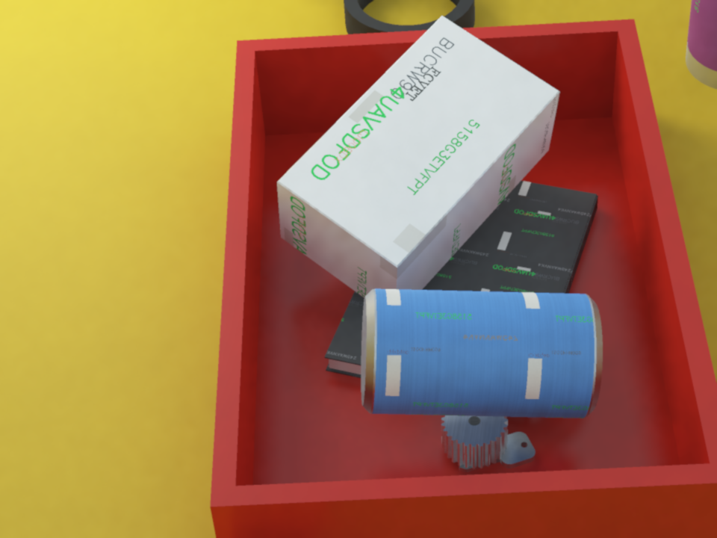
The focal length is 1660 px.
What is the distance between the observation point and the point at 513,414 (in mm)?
873

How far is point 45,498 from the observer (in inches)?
36.44

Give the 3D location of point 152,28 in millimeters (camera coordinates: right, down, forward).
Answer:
(-152, -178, 1233)

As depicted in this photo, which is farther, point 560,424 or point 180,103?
point 180,103

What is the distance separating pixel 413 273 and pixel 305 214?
7.2cm

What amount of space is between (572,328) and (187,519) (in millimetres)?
236

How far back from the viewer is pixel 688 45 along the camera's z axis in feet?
3.793

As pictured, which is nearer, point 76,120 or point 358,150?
point 358,150

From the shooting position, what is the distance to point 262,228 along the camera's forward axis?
106.8 centimetres

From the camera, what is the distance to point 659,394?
0.951 m

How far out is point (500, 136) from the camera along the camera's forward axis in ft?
3.193

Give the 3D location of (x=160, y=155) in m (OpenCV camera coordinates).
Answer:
(-0.135, -0.077, 1.129)

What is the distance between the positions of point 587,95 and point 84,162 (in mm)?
342

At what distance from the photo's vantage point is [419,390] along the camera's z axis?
2.806 ft

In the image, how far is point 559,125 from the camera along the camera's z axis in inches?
44.24

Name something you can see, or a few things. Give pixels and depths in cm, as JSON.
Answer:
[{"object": "box", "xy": [417, 163], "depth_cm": 96.4}, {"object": "gear", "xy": [474, 438], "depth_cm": 90.6}]

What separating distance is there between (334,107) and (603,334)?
0.254m
